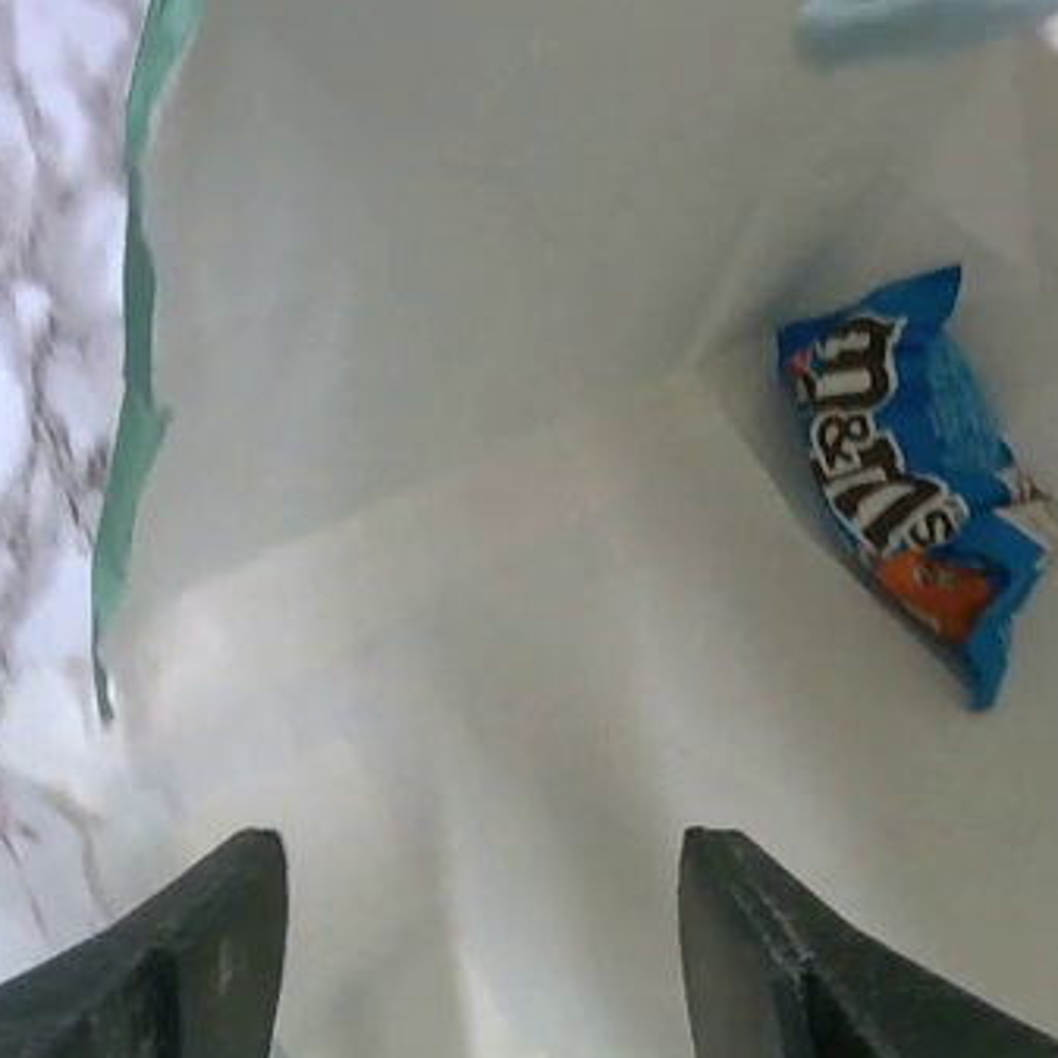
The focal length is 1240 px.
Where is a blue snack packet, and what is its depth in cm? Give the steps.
Location: (955, 535)
Edges: (857, 305), (1008, 654)
Size in pixels = sqrt((1008 - 857)^2 + (654 - 305)^2) = 380 px
True size ≈ 10.0 cm
Distance from the camera = focal length * true size / size in pixels = 1240 * 10.0 / 380 = 32.6 cm
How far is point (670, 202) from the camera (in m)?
0.27
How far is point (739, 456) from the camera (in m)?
0.34
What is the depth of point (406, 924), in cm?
25.3
